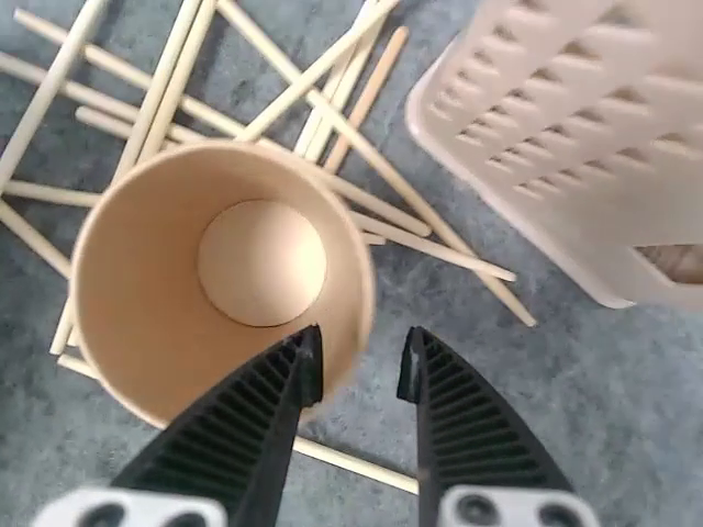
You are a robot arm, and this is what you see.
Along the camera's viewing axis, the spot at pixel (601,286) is 9 inches out.
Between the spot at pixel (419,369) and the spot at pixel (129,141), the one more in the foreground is the spot at pixel (419,369).
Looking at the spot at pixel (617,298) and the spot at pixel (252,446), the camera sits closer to the spot at pixel (252,446).
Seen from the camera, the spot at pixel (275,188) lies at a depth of 7 inches.
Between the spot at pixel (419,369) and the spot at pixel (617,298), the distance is 6 inches.
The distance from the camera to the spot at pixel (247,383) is 4 inches.
